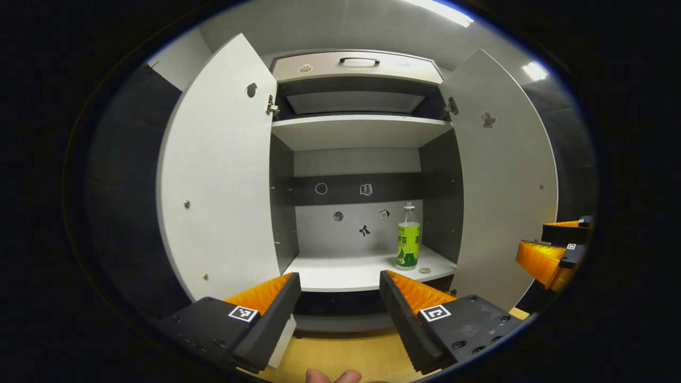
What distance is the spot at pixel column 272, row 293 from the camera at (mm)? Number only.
104
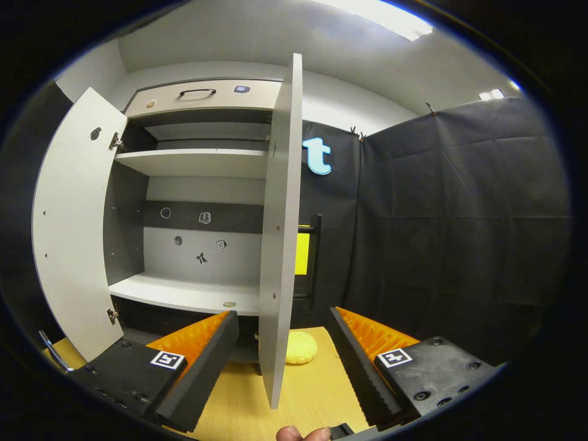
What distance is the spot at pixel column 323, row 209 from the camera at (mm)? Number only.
1197
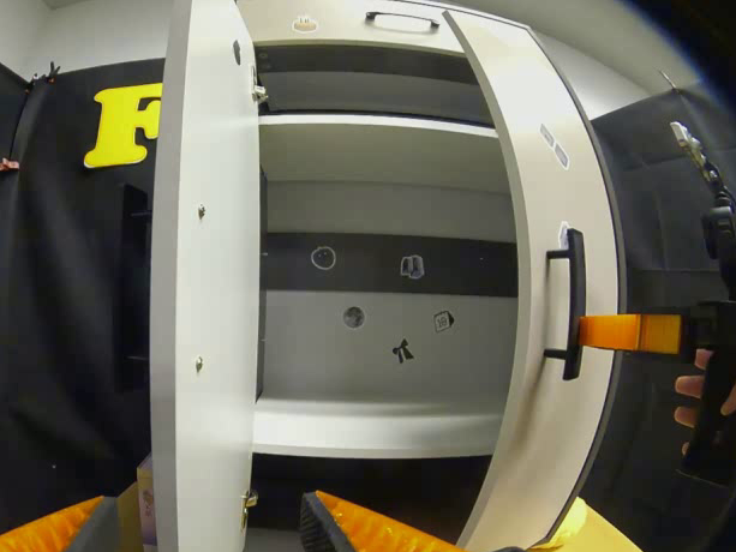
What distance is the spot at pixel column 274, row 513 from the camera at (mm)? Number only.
494
